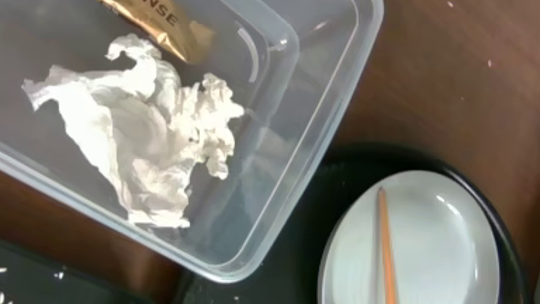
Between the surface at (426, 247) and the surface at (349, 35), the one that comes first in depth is the surface at (349, 35).
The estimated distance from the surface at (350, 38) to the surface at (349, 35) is 0.3 centimeters.
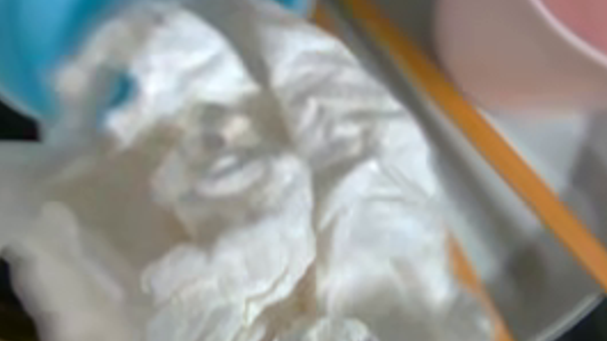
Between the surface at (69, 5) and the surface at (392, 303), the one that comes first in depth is the surface at (392, 303).
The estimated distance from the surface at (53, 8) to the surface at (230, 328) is 10.2 centimeters.
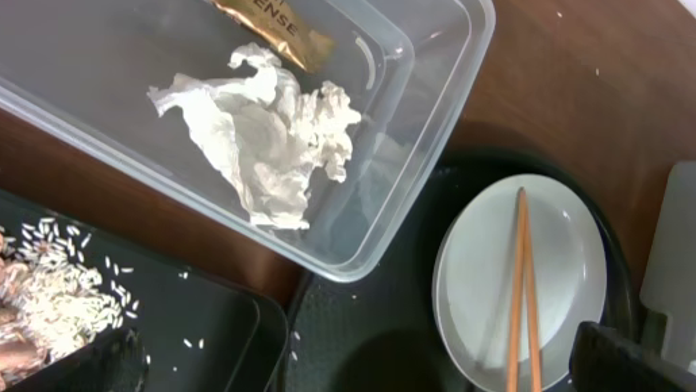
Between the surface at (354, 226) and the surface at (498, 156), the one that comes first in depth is the surface at (354, 226).
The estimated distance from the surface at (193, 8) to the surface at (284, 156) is 11.4 centimeters.
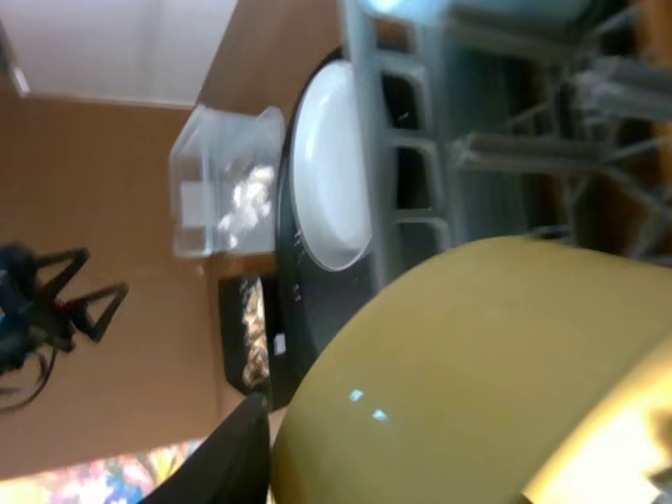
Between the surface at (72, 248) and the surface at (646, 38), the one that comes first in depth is the surface at (646, 38).
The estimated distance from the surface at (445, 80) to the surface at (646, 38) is 8.6 centimeters.
